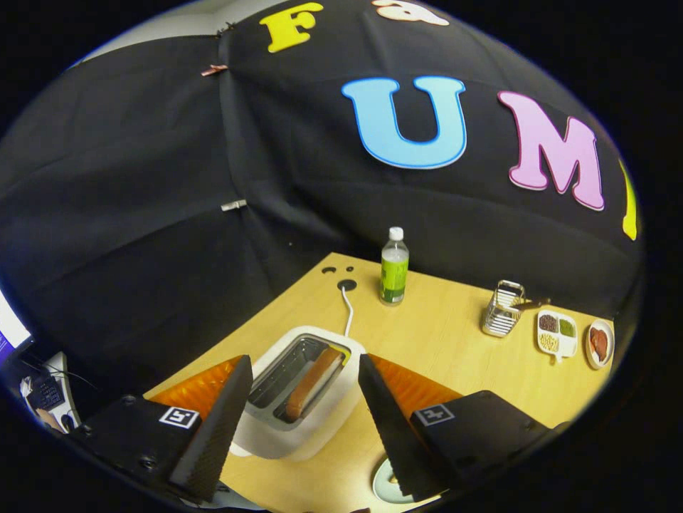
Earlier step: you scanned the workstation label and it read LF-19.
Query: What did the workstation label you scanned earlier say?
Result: LF-19
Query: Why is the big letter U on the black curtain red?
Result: It isn't red; it's blue.
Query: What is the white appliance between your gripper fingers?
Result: A toaster
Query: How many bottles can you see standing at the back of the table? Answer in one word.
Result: One
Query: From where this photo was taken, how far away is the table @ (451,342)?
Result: around 16.7 inches
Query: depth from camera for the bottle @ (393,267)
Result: around 20.0 inches
